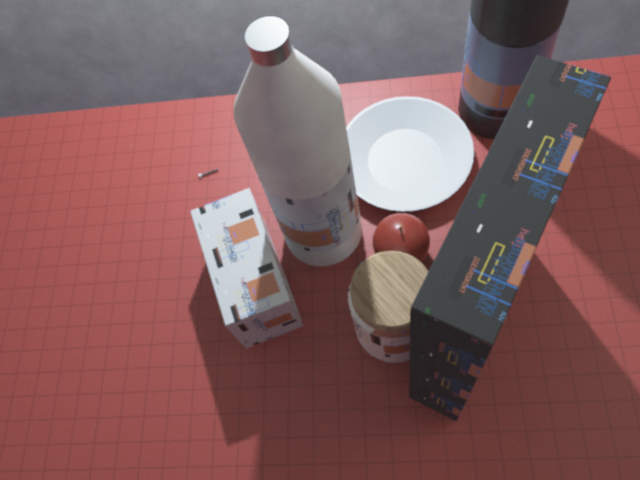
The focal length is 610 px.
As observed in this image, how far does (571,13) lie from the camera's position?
1155 millimetres

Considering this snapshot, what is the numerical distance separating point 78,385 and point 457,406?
0.400 meters

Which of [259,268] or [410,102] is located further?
[410,102]

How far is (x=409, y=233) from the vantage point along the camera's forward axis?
621mm

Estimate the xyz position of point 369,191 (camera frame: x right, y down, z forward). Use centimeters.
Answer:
(5.6, -5.5, 69.2)

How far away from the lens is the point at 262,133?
1.521ft

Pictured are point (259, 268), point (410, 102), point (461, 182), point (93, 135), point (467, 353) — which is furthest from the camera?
point (93, 135)

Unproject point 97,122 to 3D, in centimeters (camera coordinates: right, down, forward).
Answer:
(-29.4, -15.5, 80.5)

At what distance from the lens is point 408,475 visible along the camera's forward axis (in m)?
0.577

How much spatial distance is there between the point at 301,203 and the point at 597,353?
0.327m

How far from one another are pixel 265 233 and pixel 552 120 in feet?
1.003

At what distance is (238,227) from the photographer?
0.616 metres

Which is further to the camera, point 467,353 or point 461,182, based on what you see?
point 461,182

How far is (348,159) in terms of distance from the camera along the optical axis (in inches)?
21.31

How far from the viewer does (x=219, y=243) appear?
61.2 cm

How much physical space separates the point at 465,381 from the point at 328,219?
211 mm

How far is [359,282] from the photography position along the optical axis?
53.9cm
